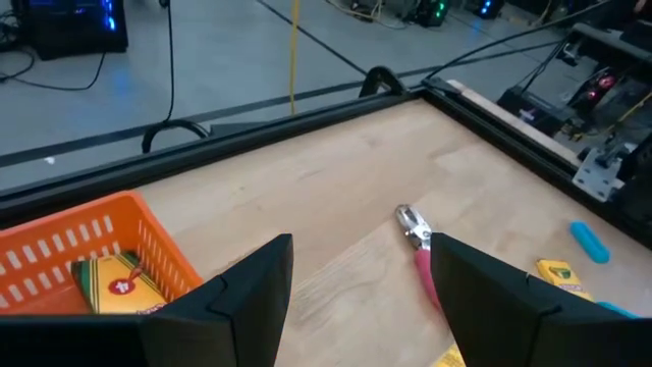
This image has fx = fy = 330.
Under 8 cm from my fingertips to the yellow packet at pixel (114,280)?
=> no
